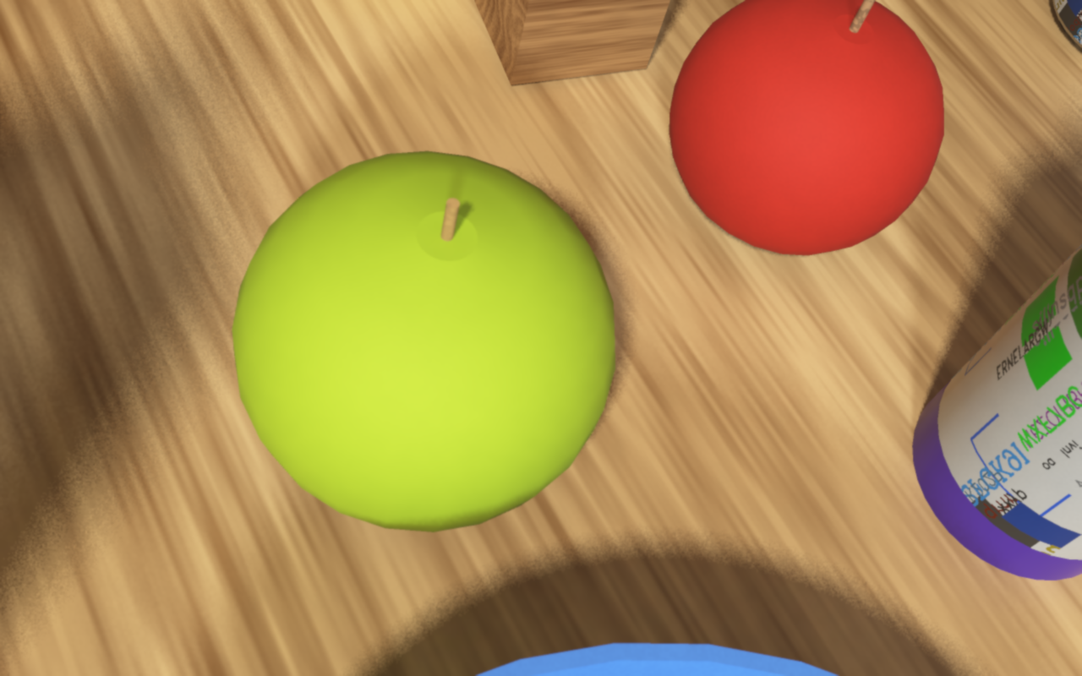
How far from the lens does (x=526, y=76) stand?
0.350m

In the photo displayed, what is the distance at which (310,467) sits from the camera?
227 millimetres

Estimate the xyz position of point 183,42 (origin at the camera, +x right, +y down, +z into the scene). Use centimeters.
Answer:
(-10.7, -8.8, 33.8)

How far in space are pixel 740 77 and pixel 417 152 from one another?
93 mm

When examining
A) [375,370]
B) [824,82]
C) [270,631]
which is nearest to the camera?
[375,370]

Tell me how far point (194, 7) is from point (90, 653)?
19.9cm

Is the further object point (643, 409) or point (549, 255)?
point (643, 409)

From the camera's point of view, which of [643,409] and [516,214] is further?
[643,409]

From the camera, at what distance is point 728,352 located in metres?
0.314

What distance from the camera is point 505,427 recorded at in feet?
0.719

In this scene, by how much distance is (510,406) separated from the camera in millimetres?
218

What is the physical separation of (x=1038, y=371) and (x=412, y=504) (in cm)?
14.2

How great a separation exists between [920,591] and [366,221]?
169 mm

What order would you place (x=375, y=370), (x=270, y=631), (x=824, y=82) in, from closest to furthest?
(x=375, y=370) → (x=270, y=631) → (x=824, y=82)

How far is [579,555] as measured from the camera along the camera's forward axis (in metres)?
0.274

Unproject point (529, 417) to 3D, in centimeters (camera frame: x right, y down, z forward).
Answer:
(-0.2, 1.6, 22.1)

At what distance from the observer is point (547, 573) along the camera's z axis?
0.270m

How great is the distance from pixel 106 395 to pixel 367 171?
93 mm

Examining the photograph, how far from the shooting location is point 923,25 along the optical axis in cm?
40.7

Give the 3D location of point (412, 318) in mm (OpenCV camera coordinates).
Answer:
(-24, -4, 213)

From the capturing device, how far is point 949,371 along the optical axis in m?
0.325

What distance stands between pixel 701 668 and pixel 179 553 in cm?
12.5

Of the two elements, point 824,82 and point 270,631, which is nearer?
point 270,631
